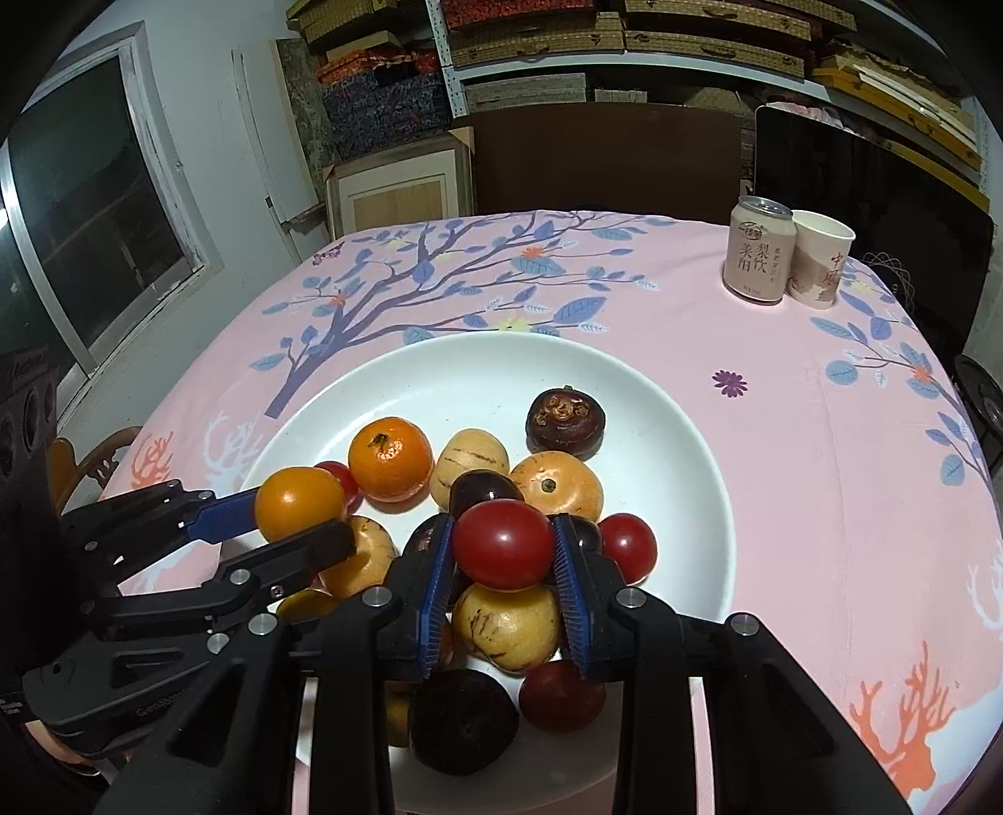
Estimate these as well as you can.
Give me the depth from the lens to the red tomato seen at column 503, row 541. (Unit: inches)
Roughly 4.1 in
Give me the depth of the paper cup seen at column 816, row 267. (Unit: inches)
Roughly 9.6 in
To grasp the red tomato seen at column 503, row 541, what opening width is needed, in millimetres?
Roughly 30 mm
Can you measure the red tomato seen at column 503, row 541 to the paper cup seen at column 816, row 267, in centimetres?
Roughly 36.6 cm
